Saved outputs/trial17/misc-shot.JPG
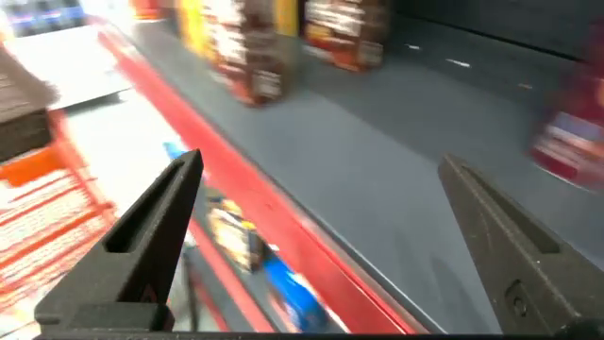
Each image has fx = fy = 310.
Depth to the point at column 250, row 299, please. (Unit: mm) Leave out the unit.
605
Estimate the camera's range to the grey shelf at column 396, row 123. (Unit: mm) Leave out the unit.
327
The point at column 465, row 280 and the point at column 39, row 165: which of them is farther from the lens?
point at column 39, row 165
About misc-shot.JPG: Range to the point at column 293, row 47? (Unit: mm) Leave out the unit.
468
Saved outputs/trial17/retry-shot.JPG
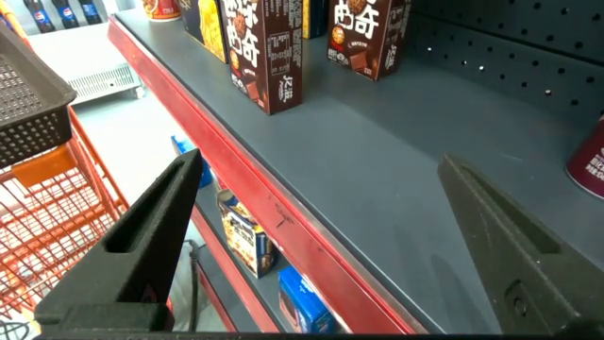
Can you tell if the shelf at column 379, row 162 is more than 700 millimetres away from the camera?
Nope
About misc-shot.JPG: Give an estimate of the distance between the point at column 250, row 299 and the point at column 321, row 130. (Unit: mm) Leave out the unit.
429
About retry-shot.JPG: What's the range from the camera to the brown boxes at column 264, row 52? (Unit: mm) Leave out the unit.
292
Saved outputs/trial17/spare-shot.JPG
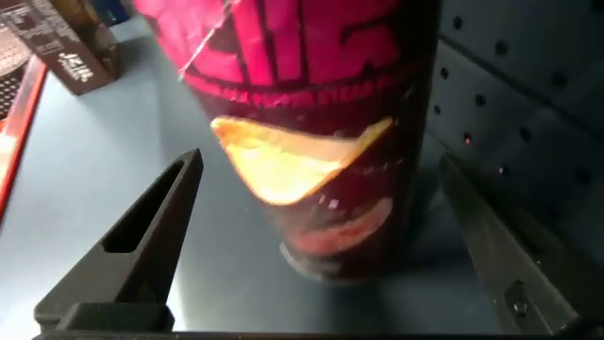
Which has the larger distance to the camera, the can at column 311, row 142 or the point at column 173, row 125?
point at column 173, row 125
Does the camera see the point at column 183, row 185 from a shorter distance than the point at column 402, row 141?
Nope
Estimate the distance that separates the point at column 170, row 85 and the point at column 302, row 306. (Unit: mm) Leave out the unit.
254
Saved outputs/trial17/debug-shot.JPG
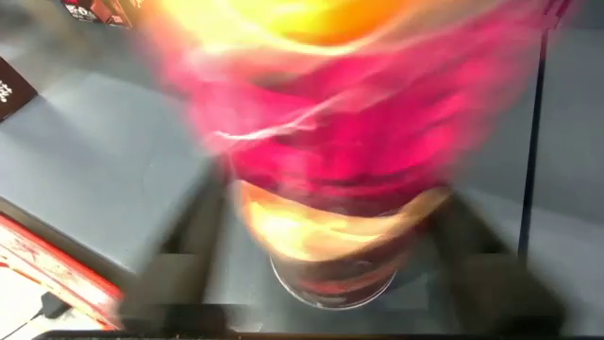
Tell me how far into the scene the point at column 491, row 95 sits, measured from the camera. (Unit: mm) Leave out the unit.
217
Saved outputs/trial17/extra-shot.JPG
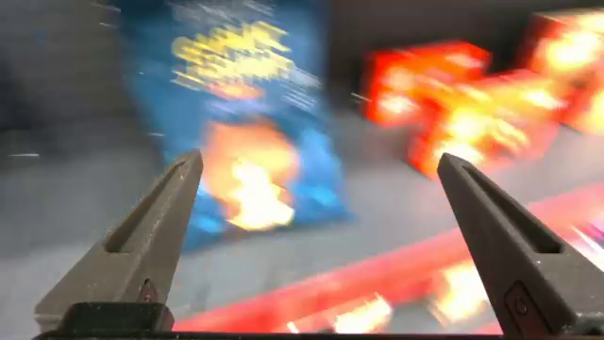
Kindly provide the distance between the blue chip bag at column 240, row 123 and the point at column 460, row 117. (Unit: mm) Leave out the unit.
285
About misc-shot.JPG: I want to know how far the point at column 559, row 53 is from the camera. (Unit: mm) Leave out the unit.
321
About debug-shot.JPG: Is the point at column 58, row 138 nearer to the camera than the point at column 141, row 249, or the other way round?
point at column 141, row 249
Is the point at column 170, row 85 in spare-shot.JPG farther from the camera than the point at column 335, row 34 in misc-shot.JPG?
Nope
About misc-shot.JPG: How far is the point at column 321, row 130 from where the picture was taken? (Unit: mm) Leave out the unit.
319
